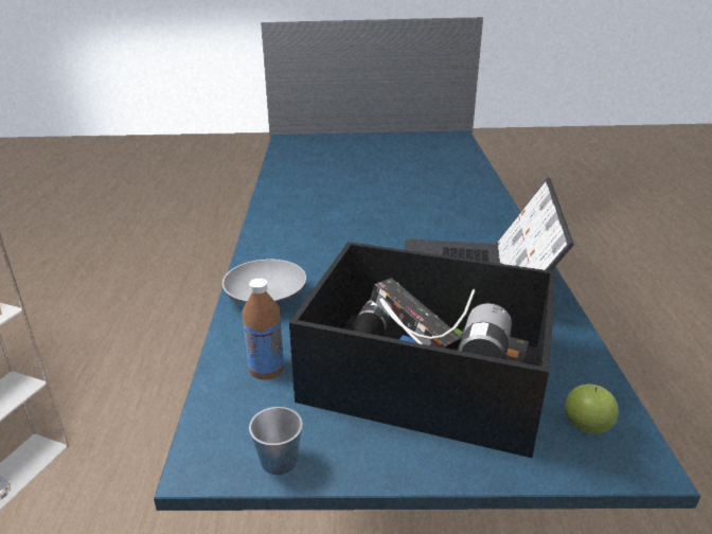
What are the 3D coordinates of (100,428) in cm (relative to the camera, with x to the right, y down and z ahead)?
(-93.7, 59.2, 217.9)

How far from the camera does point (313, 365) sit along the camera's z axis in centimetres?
100.2

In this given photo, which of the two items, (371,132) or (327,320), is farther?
(371,132)

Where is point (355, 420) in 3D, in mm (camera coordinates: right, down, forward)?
(-1, 258, 1021)

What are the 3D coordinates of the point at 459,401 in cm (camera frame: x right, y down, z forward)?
(15.9, 20.7, 94.2)

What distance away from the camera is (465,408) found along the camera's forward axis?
945mm

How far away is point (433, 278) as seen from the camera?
118.9 cm

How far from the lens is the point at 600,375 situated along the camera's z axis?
112.4 cm

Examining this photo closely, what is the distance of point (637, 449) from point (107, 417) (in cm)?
188.1

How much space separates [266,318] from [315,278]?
0.39 meters

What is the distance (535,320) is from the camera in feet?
3.82

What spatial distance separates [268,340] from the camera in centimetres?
107.0

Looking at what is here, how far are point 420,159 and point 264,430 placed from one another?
1.41 metres

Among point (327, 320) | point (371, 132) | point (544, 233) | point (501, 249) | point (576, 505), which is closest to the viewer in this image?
point (576, 505)

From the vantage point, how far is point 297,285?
1.36 meters

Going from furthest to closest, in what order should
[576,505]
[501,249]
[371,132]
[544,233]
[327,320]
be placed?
1. [371,132]
2. [501,249]
3. [544,233]
4. [327,320]
5. [576,505]

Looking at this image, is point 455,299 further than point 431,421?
Yes

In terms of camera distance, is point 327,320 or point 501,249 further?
point 501,249

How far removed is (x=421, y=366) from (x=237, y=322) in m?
0.49

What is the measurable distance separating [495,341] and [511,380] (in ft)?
0.26

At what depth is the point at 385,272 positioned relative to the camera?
3.996ft

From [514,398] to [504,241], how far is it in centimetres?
65.9

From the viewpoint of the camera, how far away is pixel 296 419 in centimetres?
92.8
